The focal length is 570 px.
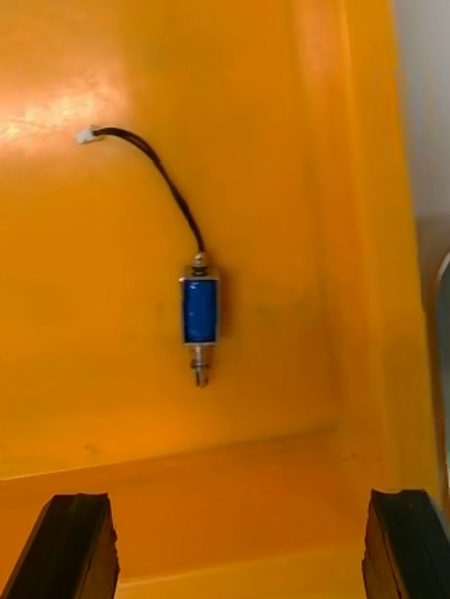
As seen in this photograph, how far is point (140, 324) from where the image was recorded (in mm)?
243

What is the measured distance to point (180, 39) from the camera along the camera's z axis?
0.21 metres

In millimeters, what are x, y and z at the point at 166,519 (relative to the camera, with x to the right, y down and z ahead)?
(-22, 83, 226)

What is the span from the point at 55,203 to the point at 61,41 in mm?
62

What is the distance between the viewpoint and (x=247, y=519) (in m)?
0.22

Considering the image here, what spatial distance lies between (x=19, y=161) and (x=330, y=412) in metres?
0.17

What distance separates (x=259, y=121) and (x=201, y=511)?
0.15 metres

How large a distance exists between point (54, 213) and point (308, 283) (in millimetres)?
107

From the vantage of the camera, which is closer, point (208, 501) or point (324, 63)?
point (324, 63)

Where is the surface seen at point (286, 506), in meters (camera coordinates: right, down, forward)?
(0.023, 0.077, 0.221)

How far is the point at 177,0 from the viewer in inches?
8.08

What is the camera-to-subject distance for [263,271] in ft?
0.78

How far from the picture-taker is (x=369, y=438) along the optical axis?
0.21 m

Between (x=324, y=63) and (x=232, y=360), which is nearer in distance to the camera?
(x=324, y=63)

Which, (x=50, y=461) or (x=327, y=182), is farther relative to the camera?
(x=50, y=461)

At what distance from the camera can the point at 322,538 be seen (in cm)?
20.3

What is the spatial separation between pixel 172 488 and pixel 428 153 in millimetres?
172

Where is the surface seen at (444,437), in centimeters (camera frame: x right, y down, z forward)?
(8.8, 5.5, 23.0)

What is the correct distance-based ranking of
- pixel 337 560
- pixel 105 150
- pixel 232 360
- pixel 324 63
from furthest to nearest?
pixel 232 360
pixel 105 150
pixel 337 560
pixel 324 63

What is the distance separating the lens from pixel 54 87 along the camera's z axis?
0.702 ft

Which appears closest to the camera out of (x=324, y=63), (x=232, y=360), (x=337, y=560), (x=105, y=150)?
(x=324, y=63)

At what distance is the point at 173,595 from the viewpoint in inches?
7.99
